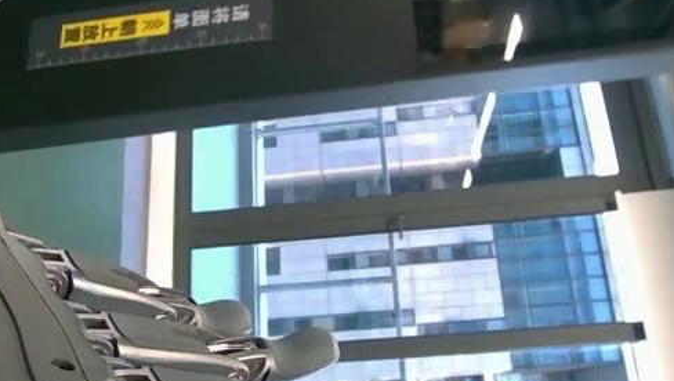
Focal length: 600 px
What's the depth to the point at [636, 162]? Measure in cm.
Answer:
238.5
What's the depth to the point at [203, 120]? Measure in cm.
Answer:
46.4
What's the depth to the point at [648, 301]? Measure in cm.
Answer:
212.5
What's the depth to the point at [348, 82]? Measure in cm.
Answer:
44.3
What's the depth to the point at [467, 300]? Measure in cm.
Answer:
230.6
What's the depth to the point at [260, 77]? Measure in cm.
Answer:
45.0
